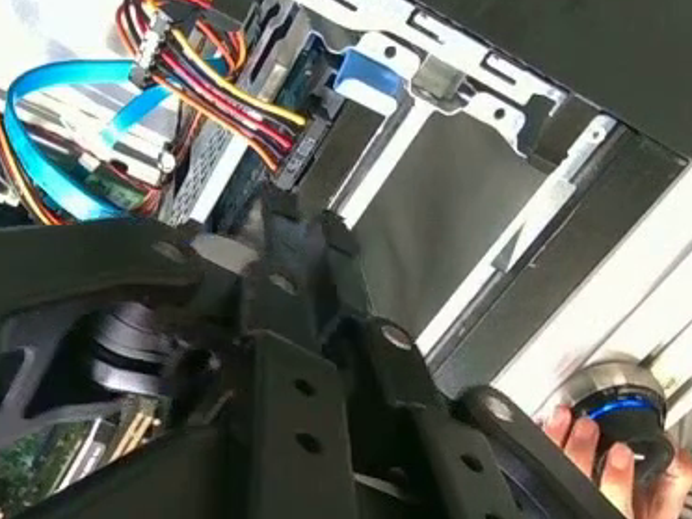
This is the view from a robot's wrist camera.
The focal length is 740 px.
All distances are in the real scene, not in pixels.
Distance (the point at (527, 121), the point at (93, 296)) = 5.7 inches
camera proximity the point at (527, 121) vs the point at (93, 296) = the point at (93, 296)
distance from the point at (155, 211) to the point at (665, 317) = 12.8 inches
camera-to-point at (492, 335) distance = 9.0 inches
